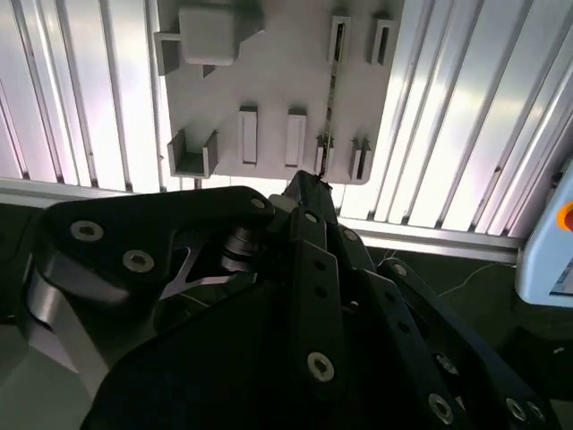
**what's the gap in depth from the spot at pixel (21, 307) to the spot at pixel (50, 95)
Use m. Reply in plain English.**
I'd say 0.27 m.

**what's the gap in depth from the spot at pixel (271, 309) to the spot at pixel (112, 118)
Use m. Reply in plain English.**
I'd say 0.28 m.

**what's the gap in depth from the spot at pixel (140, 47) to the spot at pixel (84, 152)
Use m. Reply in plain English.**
I'd say 0.06 m.

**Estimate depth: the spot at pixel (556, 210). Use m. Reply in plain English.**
Close to 0.35 m.

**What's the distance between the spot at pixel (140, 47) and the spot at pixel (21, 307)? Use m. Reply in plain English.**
Somewhere around 0.31 m.

